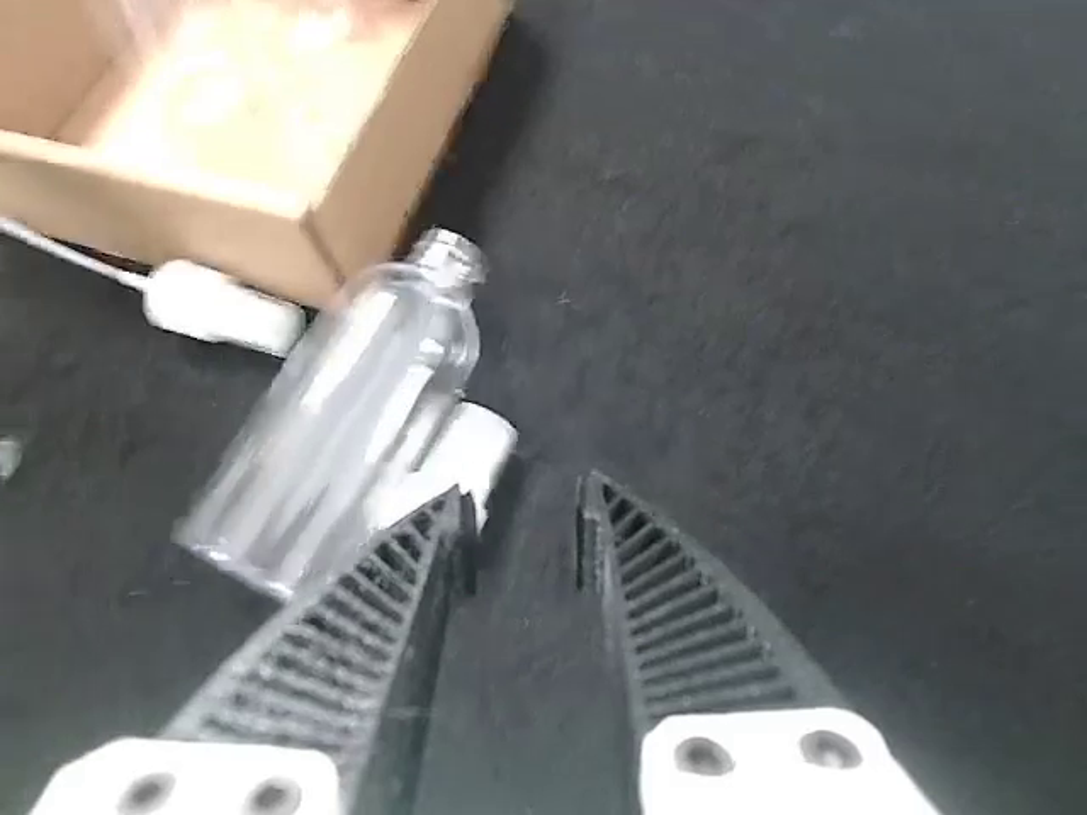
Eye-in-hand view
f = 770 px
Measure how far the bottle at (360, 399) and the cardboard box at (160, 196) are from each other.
0.075 m
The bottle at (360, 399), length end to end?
0.100 m
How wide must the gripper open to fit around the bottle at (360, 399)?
0.041 m
